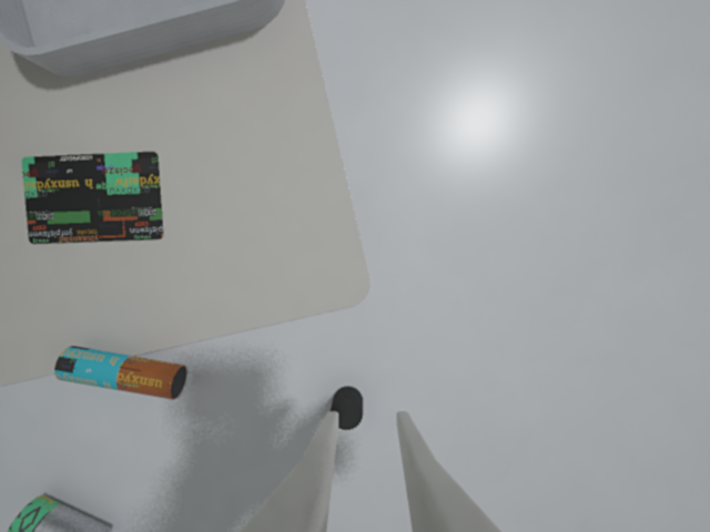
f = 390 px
- Give the straight-line distance between the battery at (x=121, y=372) and the tool tip. [centimeters] Return JSON.
- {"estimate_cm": 16.9}
- need to line up on the card, how much each way
[centimeters] Return JSON. Use signs: + is left and down.
- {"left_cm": 16.9, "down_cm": -9.0}
- Where is the cap left-right relative to the gripper fingers, and how far? [centimeters] Return JSON. Use signs: + is left.
- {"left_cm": 1.1}
- Current distance from fingertips to the spot at pixel (x=572, y=224)? [centimeters] Return JSON.
- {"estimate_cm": 18.1}
- In this image, is the spot at pixel (x=599, y=48) less than 30 centimeters from the tips of the fingers? Return JSON.
- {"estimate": true}
